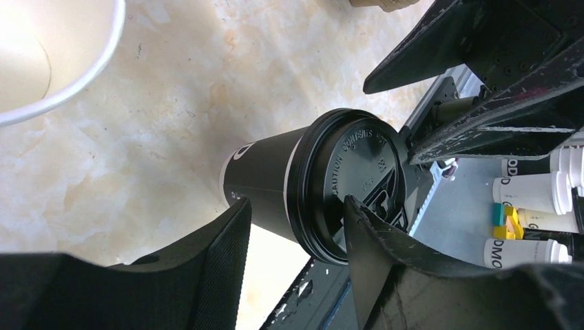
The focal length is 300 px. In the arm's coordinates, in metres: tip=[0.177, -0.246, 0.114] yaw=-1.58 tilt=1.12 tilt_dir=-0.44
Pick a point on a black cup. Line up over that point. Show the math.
Black cup: at (333, 159)
Where the gripper would land: (296, 203)
Gap right in the picture ~ 0.012 m
Gap up in the picture ~ 0.022 m
Picture right, in the arm's axes = (cos(yaw), sin(yaw)) = (cos(-1.58), sin(-1.58)) = (-0.009, -1.000)
Picture up, in the arm's axes = (-sin(yaw), cos(yaw)) = (1.000, -0.009)
Move = gap right * picture right + gap up * picture up = 0.012 * (-0.009, -1.000) + 0.022 * (1.000, -0.009) = (0.022, -0.012) m
Target = tip + move = (0.177, -0.246) + (0.022, -0.012) = (0.199, -0.258) m
Distance to move = sqrt(0.022**2 + (-0.012)**2) = 0.025 m
Lined up before the move (within 0.02 m)? 0.025 >= 0.02, so no
